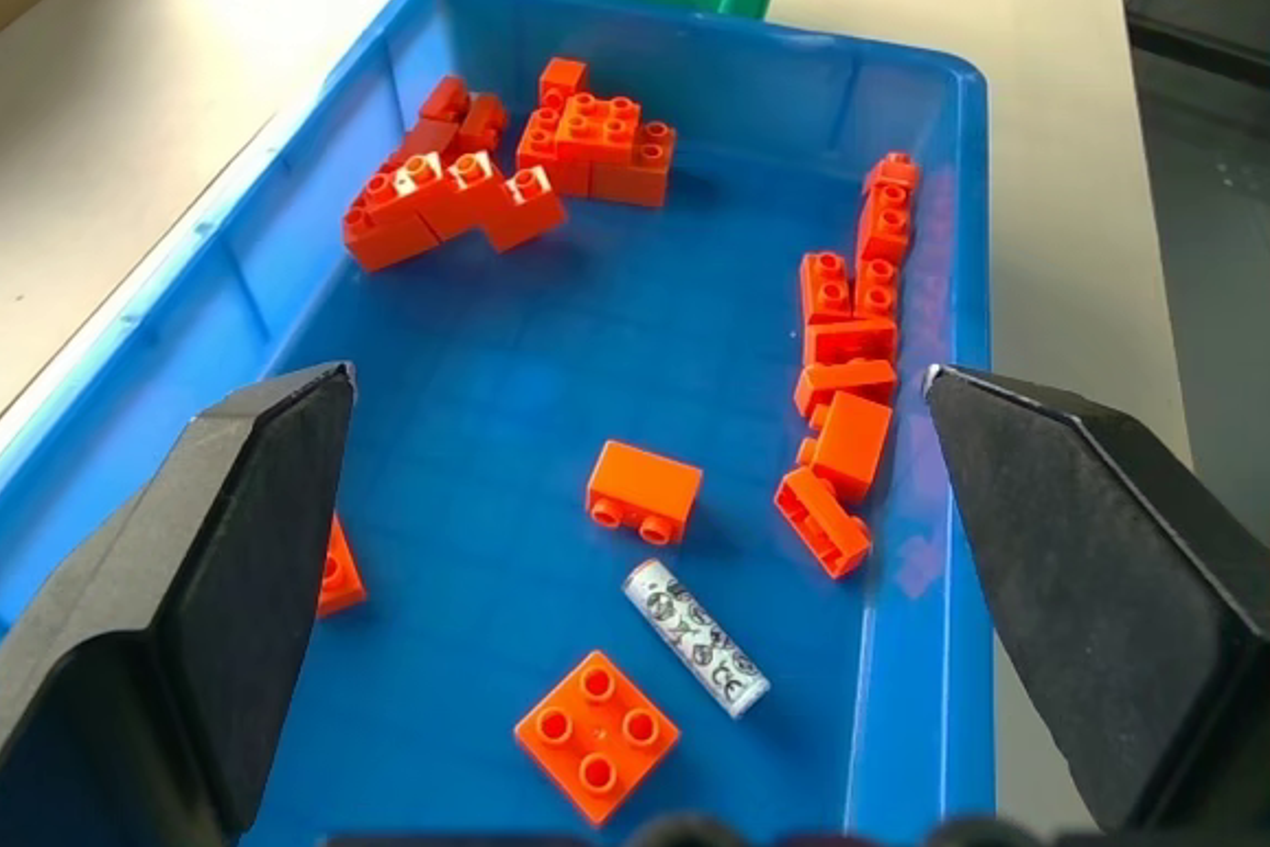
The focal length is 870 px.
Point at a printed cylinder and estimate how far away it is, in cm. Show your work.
Pixel: (700, 637)
Opposite edges: (634, 569), (754, 704)
Span in the image = √((754 − 634)² + (704 − 569)²) = 181 px
Real span ≈ 4.5 cm
Distance = focal length × real span ÷ span in the image = 870 × 4.5 ÷ 181 = 21.6 cm
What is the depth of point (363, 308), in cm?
30.8
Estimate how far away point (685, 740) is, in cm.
21.6
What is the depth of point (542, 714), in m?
0.208
